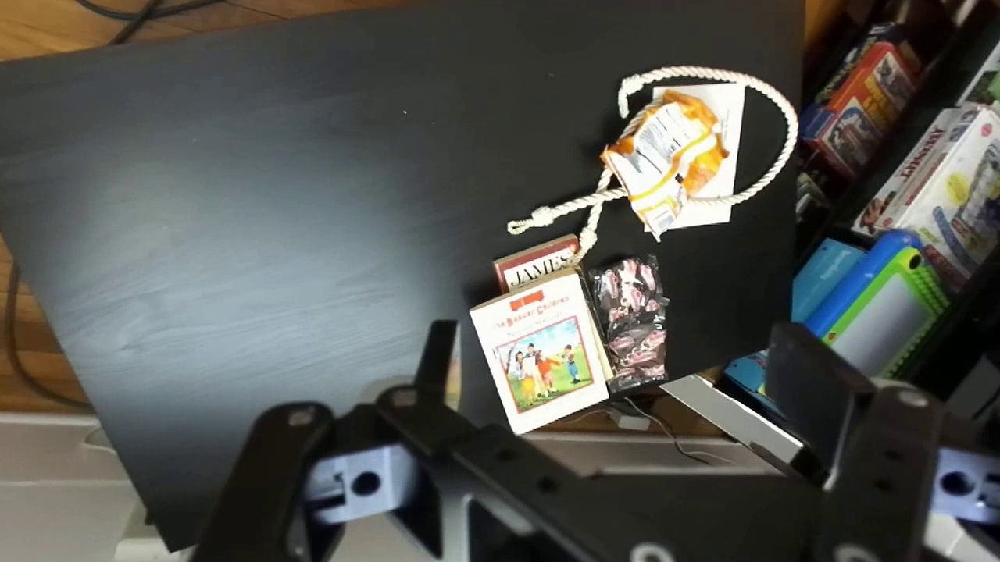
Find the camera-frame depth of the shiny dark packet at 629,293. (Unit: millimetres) In camera coordinates, the shiny dark packet at 629,293 has a depth of 738 millimetres.
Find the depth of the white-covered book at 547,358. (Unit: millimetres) In camera coordinates, the white-covered book at 547,358 has a depth of 712 millimetres.
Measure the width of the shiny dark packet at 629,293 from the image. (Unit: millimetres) Measured across, the shiny dark packet at 629,293 comes to 94 millimetres.
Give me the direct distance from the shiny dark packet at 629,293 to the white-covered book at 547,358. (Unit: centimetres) A straight line from the shiny dark packet at 629,293 to the white-covered book at 547,358 would be 13.7 centimetres long.
